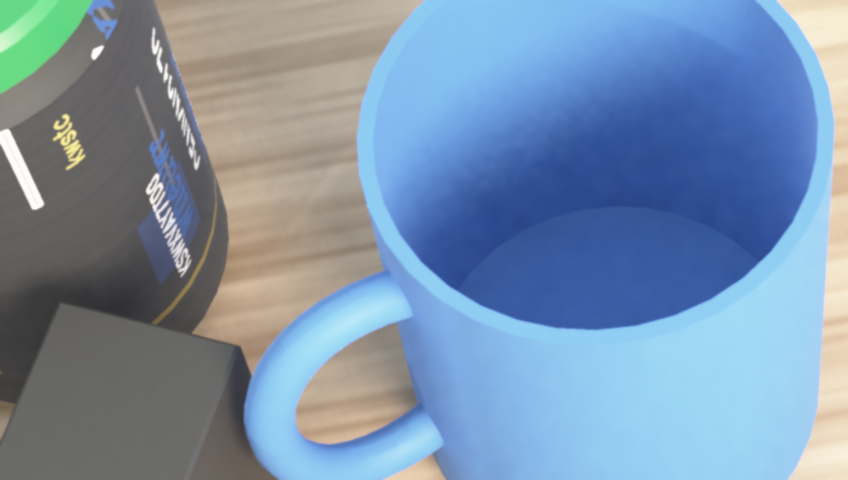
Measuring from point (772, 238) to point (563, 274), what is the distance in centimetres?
4.9

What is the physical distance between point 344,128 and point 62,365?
0.415 ft

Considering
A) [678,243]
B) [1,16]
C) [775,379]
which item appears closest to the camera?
[1,16]

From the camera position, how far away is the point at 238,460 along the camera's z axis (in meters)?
0.54

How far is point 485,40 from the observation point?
20.90 inches

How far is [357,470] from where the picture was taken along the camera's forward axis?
549mm

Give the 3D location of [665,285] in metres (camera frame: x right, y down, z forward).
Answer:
(0.053, 0.010, 0.593)

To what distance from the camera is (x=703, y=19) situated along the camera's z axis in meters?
0.52

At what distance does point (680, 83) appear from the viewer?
550mm

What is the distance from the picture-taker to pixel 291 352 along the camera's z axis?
0.50 m

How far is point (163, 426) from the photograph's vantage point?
1.684 feet

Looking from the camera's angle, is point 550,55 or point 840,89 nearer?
point 550,55

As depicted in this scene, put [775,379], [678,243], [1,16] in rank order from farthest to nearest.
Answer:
[678,243] > [775,379] > [1,16]

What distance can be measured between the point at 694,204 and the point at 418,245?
71 millimetres

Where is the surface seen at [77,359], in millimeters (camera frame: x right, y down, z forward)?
(-68, 23, 522)

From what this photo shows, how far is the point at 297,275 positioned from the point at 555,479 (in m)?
0.10

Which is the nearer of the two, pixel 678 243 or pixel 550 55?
pixel 550 55

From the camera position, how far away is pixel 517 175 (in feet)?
1.91

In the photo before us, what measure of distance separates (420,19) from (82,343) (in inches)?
3.62

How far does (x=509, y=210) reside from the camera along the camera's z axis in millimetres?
592

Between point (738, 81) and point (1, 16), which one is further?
point (738, 81)

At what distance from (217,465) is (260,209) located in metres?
0.11

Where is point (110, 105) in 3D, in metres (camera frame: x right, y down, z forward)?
(-0.060, -0.026, 0.515)
